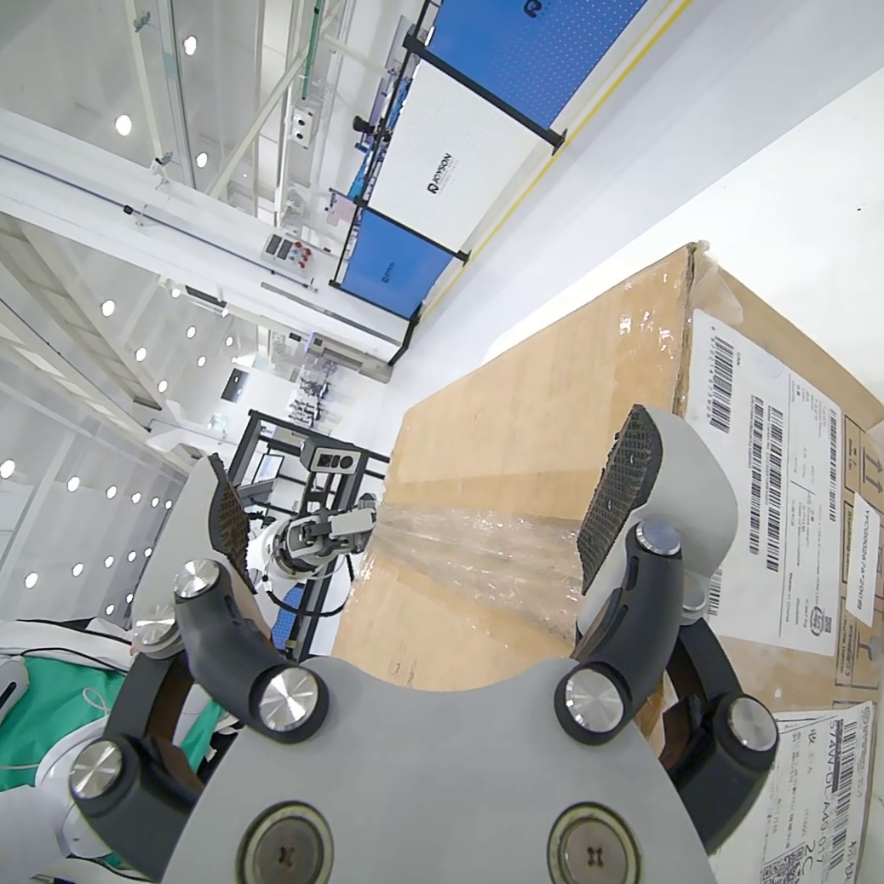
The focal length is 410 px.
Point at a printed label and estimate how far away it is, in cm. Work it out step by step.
Location: (767, 426)
Endpoints: (762, 642), (763, 350)
Size in the image = √((763 - 762)² + (642 - 350)²) = 292 px
Actual size ≈ 10.1 cm
Depth = focal length · actual size / size in the image = 410 · 10.1 / 292 = 14.2 cm
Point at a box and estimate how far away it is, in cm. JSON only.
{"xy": [465, 592], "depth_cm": 20.4}
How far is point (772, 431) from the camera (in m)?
0.143
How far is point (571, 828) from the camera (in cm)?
5.3
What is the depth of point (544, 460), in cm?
17.9
